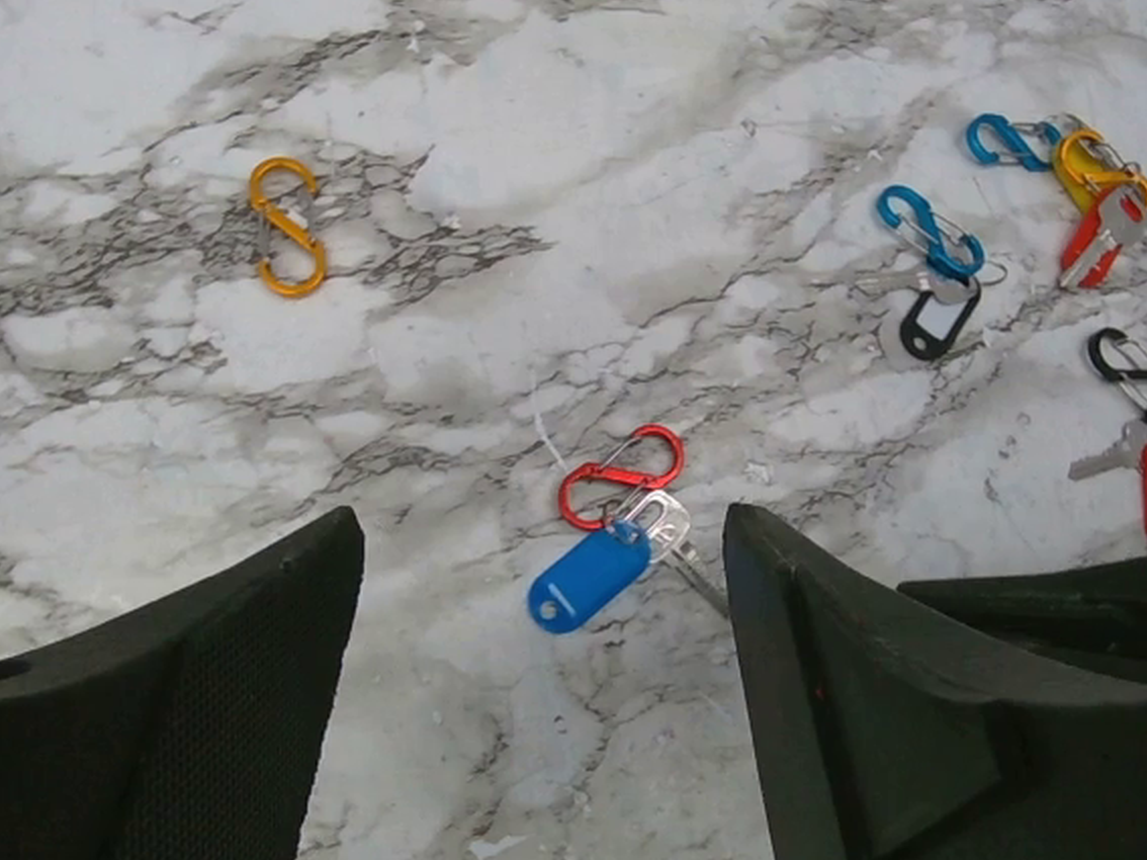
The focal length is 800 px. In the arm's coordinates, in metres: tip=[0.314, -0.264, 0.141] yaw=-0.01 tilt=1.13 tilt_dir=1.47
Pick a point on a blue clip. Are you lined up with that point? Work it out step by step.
Blue clip: at (931, 223)
Where the gripper would land if it went straight down: (485, 571)
Gap right in the picture: about 0.181 m
Gap up in the picture: about 0.145 m
Picture right, in the arm's axes = (cos(yaw), sin(yaw)) = (cos(-0.01), sin(-0.01)) = (1.000, -0.010)
Picture up, in the arm's axes = (-sin(yaw), cos(yaw)) = (0.010, 1.000)
Move = gap right * picture right + gap up * picture up = 0.181 * (1.000, -0.010) + 0.145 * (0.010, 1.000) = (0.182, 0.143) m
Target = tip + move = (0.314, -0.264) + (0.182, 0.143) = (0.496, -0.121) m
Distance to move = sqrt(0.182^2 + 0.143^2) = 0.231 m
Lined up (within 0.02 m)? 0.231 >= 0.02, so no
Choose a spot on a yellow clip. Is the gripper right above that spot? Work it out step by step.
Yellow clip: at (1089, 166)
Where the gripper would land if it went straight down: (485, 571)
Gap right in the picture: about 0.263 m
Gap up in the picture: about 0.181 m
Picture right, in the arm's axes = (cos(yaw), sin(yaw)) = (cos(-0.01), sin(-0.01)) = (1.000, -0.010)
Picture up, in the arm's axes = (-sin(yaw), cos(yaw)) = (0.010, 1.000)
Move = gap right * picture right + gap up * picture up = 0.263 * (1.000, -0.010) + 0.181 * (0.010, 1.000) = (0.265, 0.178) m
Target = tip + move = (0.314, -0.264) + (0.265, 0.178) = (0.579, -0.086) m
Distance to move = sqrt(0.265^2 + 0.178^2) = 0.319 m
Lined up (within 0.02 m)? 0.319 >= 0.02, so no
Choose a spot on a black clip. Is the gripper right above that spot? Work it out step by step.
Black clip: at (1143, 369)
Where the gripper would land if it went straight down: (485, 571)
Gap right in the picture: about 0.284 m
Gap up in the picture: about 0.090 m
Picture right, in the arm's axes = (cos(yaw), sin(yaw)) = (cos(-0.01), sin(-0.01)) = (1.000, -0.010)
Picture up, in the arm's axes = (-sin(yaw), cos(yaw)) = (0.010, 1.000)
Move = gap right * picture right + gap up * picture up = 0.284 * (1.000, -0.010) + 0.090 * (0.010, 1.000) = (0.285, 0.087) m
Target = tip + move = (0.314, -0.264) + (0.285, 0.087) = (0.599, -0.177) m
Distance to move = sqrt(0.285^2 + 0.087^2) = 0.298 m
Lined up (within 0.02 m)? 0.298 >= 0.02, so no
